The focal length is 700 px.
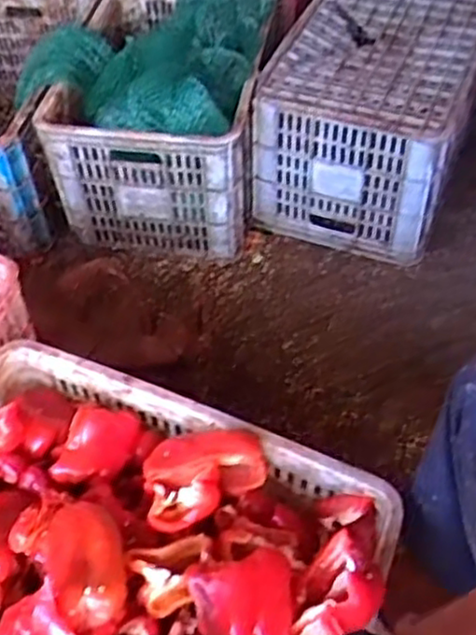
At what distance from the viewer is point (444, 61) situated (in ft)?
4.167

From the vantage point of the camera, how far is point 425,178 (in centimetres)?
120.8

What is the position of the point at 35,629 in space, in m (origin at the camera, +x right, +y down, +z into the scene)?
(-0.175, 0.270, 0.613)

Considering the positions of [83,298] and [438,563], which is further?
[83,298]

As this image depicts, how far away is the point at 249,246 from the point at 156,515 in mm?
718

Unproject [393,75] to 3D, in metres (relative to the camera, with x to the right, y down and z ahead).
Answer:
(0.270, -0.421, 1.222)

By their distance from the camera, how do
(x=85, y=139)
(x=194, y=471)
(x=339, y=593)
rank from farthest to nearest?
(x=85, y=139), (x=194, y=471), (x=339, y=593)

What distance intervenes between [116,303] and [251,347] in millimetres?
270

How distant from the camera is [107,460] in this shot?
79.4 cm

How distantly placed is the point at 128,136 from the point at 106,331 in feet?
1.108

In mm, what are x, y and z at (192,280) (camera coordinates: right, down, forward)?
(-84, -69, 1308)

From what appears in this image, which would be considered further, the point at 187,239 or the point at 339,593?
the point at 187,239

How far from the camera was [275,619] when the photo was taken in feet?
2.074

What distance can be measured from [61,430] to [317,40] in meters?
0.902

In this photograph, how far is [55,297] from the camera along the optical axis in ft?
4.136

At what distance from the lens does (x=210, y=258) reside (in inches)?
52.24

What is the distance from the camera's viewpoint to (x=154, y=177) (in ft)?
3.930

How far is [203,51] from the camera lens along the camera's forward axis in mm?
1237

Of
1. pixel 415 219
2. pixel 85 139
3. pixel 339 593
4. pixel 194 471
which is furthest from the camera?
pixel 415 219

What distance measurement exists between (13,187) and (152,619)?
2.733 feet

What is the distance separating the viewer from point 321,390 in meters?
1.150

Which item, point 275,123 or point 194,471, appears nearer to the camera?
point 194,471

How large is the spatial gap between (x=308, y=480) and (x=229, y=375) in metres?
0.390
